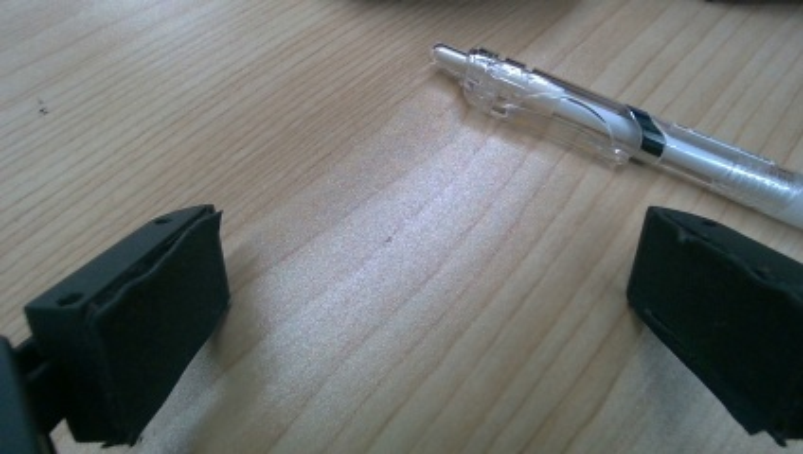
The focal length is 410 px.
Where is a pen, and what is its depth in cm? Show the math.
Location: (591, 123)
Edges: (609, 159), (629, 107)
Size in pixels = √((629 − 609)² + (159 − 107)²) = 56 px
Actual size ≈ 1.4 cm
Distance from the camera = focal length × actual size / size in pixels = 410 × 1.4 / 56 = 10.2 cm
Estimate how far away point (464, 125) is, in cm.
11.4
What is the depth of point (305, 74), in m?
0.121
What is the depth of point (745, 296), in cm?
6.1
